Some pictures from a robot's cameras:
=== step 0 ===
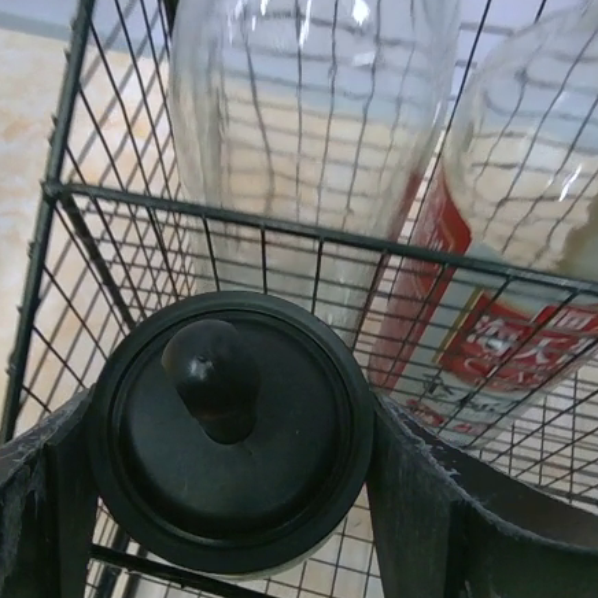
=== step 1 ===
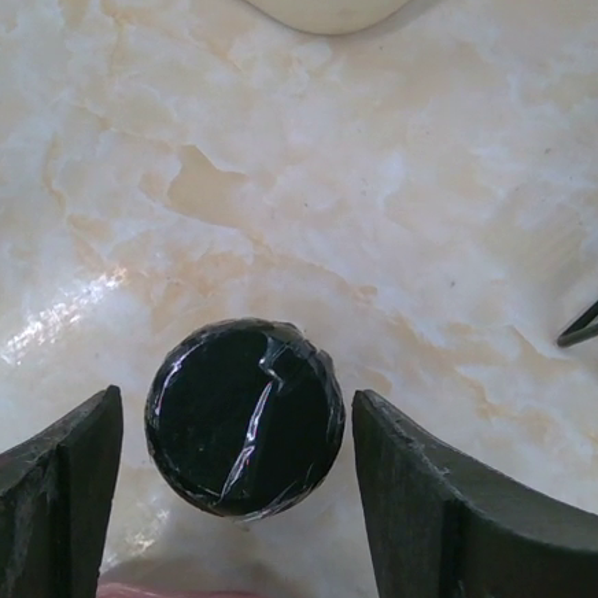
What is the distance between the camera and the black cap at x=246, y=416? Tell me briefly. About 11.6 cm.
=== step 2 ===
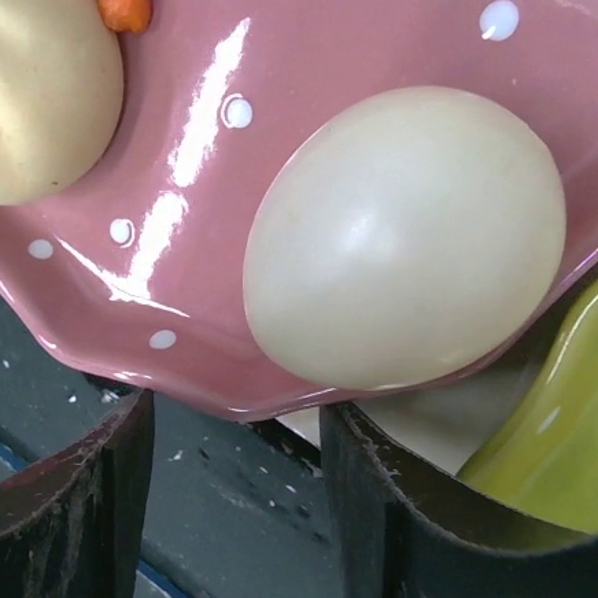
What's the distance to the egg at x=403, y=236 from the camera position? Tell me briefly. Maybe 8.8 cm.
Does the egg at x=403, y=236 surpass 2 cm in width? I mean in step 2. yes
